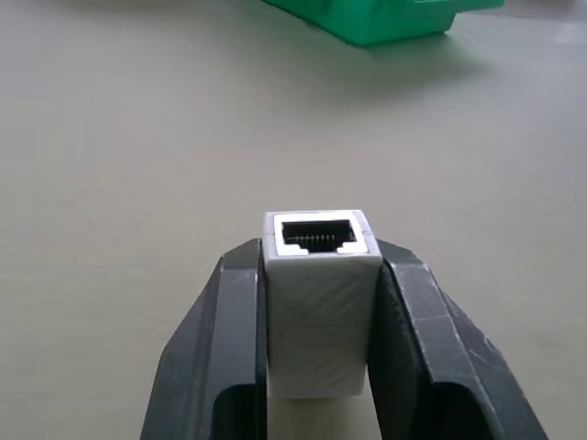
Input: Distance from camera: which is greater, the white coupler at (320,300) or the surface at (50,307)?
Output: The surface at (50,307).
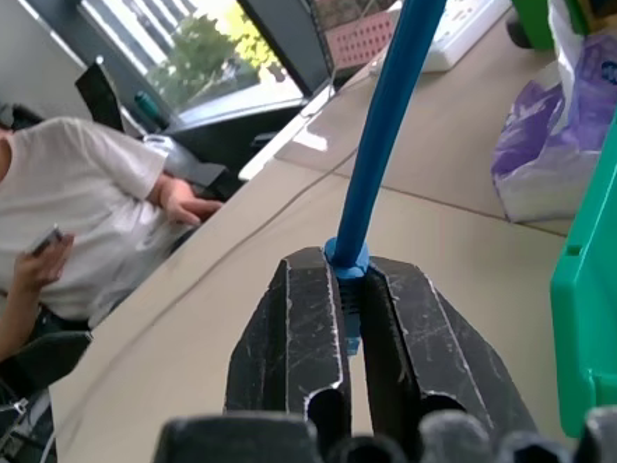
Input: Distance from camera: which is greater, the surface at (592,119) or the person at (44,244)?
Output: The person at (44,244).
